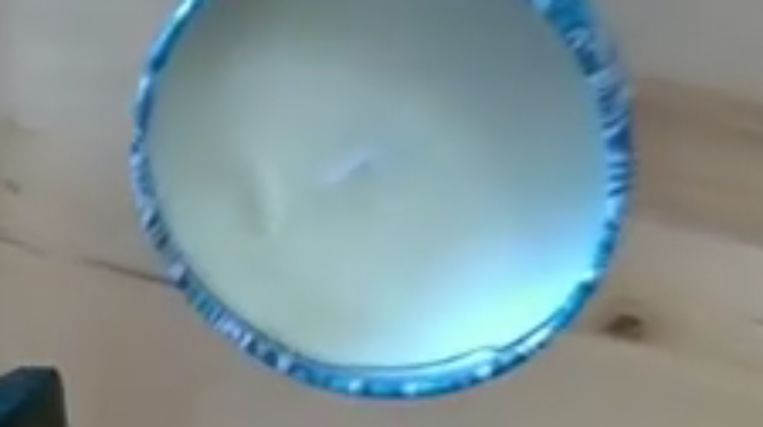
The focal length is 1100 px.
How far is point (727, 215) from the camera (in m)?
0.160
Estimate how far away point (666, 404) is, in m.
0.172
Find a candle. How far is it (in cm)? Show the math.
Position in the image: (378, 140)
Edges: (133, 145), (629, 145)
Size in pixels = 629 − 133 = 496 px
True size ≈ 6.0 cm
Distance from the camera = focal length × true size / size in pixels = 1100 × 6.0 / 496 = 13.3 cm
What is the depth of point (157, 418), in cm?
18.5
